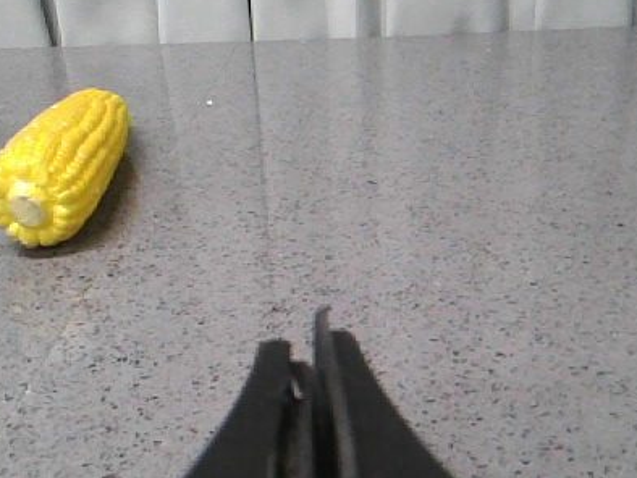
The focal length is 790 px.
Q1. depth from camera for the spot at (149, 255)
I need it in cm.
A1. 36.6 cm.

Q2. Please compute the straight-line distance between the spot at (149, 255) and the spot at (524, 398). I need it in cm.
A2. 18.0 cm.

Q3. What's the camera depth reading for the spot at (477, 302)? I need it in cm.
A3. 32.0 cm.

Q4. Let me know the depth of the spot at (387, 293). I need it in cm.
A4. 32.9 cm.

